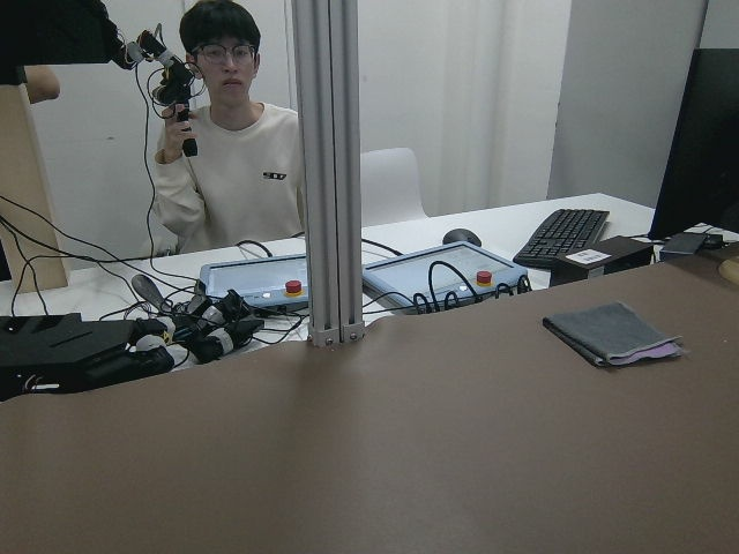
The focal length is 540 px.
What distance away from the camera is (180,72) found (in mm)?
1104

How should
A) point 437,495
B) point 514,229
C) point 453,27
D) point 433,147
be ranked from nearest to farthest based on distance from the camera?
1. point 437,495
2. point 514,229
3. point 453,27
4. point 433,147

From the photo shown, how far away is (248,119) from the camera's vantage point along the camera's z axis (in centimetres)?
142.7

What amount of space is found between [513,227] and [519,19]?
1349 mm

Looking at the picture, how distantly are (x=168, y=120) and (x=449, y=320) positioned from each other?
34.36 inches

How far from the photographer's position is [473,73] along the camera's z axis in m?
2.519

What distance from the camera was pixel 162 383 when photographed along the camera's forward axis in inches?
23.57

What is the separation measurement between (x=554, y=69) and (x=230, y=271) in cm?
175.6

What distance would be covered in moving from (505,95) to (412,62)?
47.2 centimetres

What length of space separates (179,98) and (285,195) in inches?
16.66

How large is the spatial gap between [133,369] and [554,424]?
1.555 ft

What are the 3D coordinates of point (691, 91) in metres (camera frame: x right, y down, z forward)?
(0.501, -0.295, 0.836)

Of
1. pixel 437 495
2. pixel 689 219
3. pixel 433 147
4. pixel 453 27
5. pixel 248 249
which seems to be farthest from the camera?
pixel 433 147

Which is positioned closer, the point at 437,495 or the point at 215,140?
the point at 437,495

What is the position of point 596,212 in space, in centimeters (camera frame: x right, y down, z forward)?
(60.4, -18.0, 143.5)

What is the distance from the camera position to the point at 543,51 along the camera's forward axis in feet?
7.349

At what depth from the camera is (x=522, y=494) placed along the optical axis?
17.69 inches

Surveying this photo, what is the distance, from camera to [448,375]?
609 mm

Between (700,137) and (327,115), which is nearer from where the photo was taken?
(327,115)

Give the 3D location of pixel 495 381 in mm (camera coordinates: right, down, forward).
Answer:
(140, 113, 599)

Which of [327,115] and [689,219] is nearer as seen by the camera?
[327,115]

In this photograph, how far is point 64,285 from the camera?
1.104 meters

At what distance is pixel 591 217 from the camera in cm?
140.7
